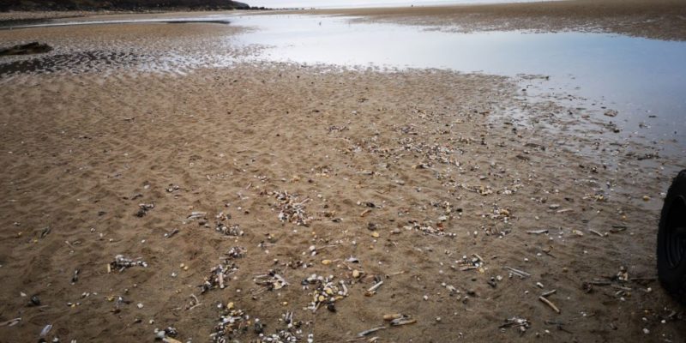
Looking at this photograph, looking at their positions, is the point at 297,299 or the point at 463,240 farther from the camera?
the point at 463,240

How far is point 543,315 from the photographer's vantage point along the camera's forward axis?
14.8 feet

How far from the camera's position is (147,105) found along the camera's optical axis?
1342 centimetres

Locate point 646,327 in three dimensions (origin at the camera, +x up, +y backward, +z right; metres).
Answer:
(-1.90, -4.26, 3.70)

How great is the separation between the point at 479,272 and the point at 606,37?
29.0 meters

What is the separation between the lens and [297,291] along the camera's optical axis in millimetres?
4984

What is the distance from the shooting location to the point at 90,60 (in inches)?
871

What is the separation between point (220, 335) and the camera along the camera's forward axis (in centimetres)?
434

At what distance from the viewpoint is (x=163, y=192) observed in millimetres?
7547

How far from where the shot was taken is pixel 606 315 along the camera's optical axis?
4465 millimetres

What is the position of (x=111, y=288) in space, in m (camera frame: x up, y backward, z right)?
(-1.70, -5.06, -3.35)

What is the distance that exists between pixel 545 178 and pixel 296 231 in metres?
5.58

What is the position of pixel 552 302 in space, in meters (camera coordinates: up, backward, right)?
(-1.77, -4.71, 2.83)

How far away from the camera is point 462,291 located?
491 cm

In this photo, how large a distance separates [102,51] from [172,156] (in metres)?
22.9

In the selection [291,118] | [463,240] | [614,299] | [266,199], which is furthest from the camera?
[291,118]

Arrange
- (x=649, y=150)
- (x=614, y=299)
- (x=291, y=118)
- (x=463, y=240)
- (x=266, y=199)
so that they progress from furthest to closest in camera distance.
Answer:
1. (x=291, y=118)
2. (x=649, y=150)
3. (x=266, y=199)
4. (x=463, y=240)
5. (x=614, y=299)

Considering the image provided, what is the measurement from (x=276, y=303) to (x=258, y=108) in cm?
953

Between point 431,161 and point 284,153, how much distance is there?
12.6 ft

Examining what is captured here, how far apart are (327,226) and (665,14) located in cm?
4377

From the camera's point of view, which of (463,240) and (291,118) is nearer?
(463,240)

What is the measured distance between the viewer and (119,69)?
1961 cm

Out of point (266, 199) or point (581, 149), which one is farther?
point (581, 149)
